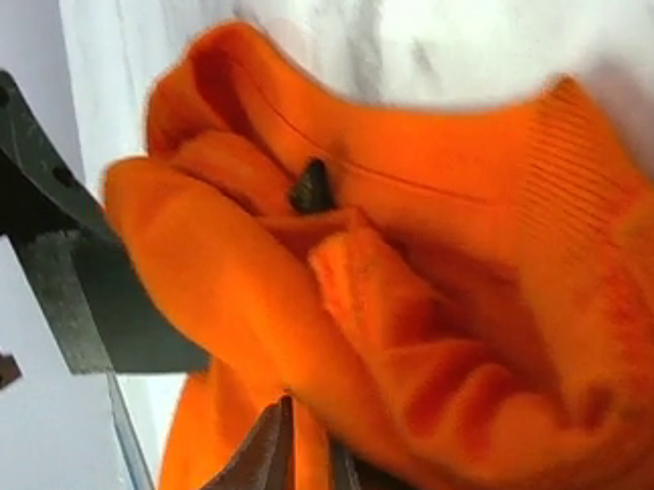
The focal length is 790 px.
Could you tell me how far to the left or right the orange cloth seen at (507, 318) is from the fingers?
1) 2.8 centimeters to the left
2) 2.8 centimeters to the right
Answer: 2) 2.8 centimeters to the right
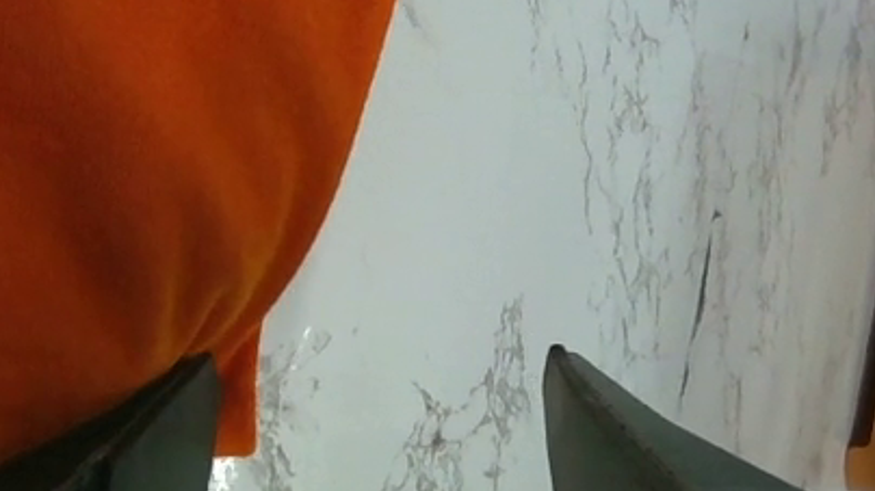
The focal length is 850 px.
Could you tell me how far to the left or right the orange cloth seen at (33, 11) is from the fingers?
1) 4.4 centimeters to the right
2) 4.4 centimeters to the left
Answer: 2) 4.4 centimeters to the left
